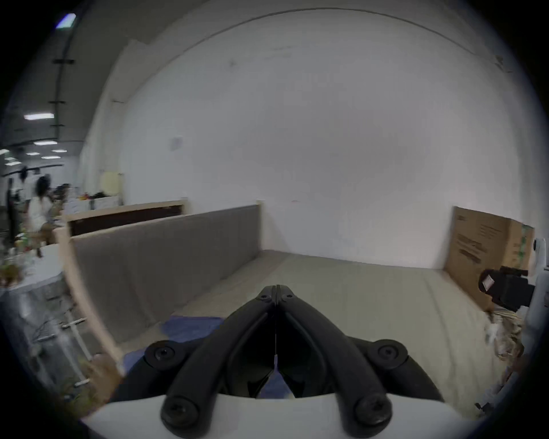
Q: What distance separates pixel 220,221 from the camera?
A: roughly 77 centimeters
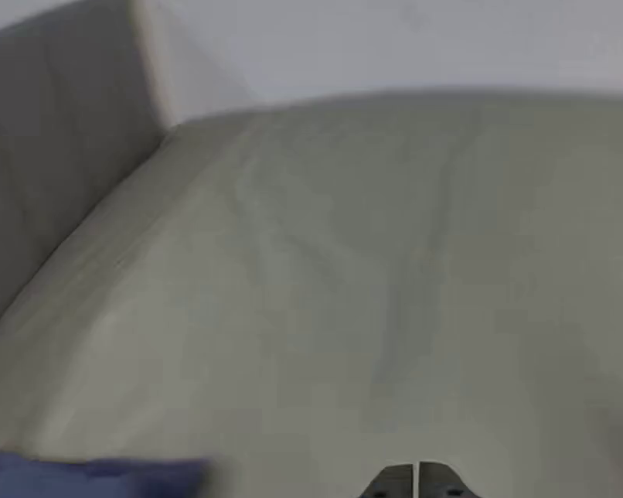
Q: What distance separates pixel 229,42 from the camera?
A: roughly 92 centimeters
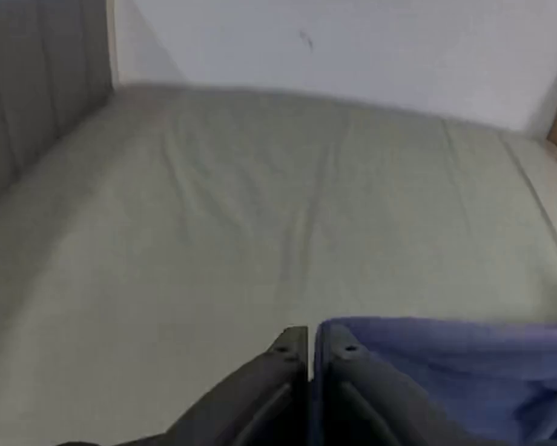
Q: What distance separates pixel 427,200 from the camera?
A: roughly 60 centimeters
